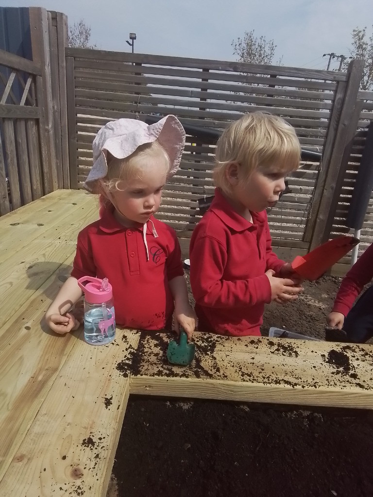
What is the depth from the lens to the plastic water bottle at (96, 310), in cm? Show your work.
Opposite edges: (93, 277), (101, 345)
Actual span across the view ≈ 28.5 cm
Span in pixels = √((101 - 93)² + (345 - 277)²) = 68 px
Focal length ≈ 330 px
Distance from the camera = focal length × actual span / span in pixels = 330 × 28.5 / 68 = 138.3 cm
